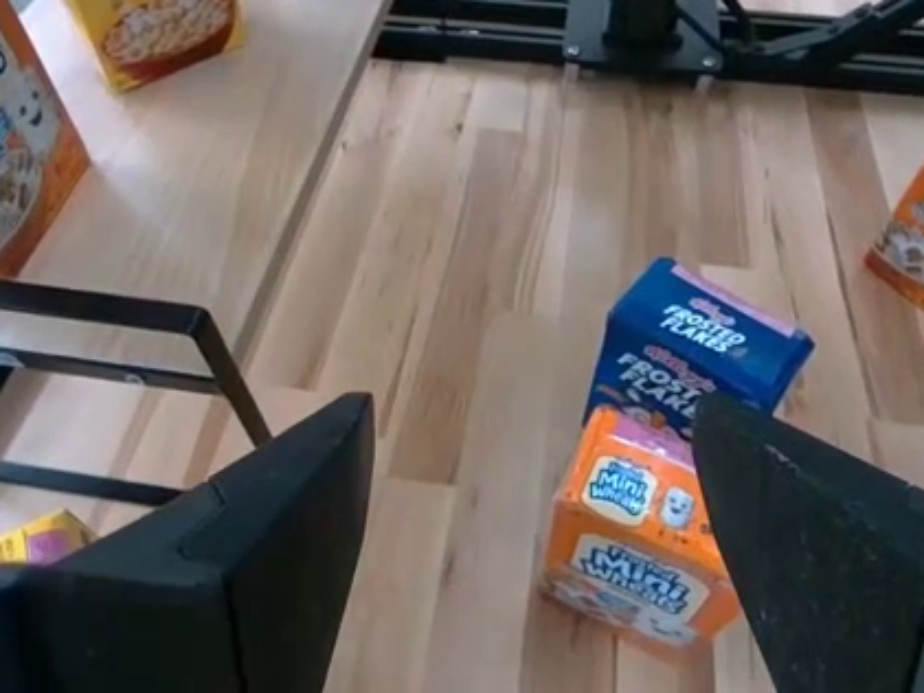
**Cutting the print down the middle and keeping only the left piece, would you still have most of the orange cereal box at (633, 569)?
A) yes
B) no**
B

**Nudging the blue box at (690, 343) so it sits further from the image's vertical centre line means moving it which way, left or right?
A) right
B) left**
A

